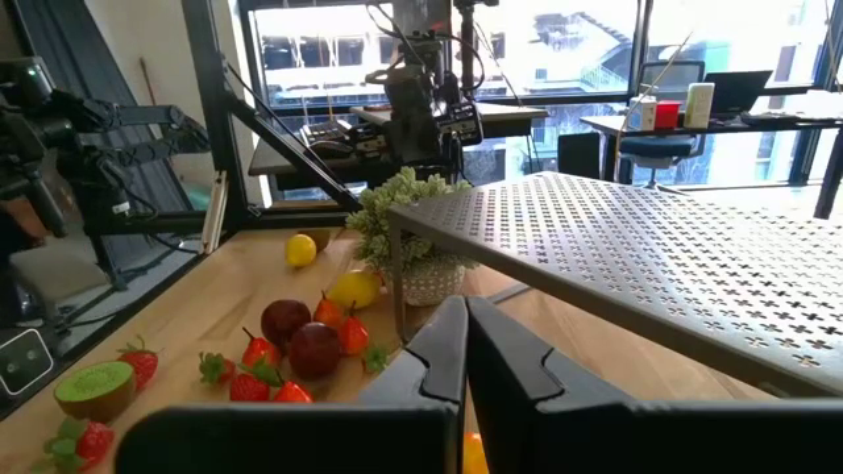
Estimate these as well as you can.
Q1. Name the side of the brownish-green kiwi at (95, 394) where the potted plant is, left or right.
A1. right

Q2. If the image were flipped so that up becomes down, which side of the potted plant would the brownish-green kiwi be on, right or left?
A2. left

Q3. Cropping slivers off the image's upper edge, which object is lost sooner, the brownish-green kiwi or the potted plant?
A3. the potted plant

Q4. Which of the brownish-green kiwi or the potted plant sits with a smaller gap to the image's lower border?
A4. the brownish-green kiwi

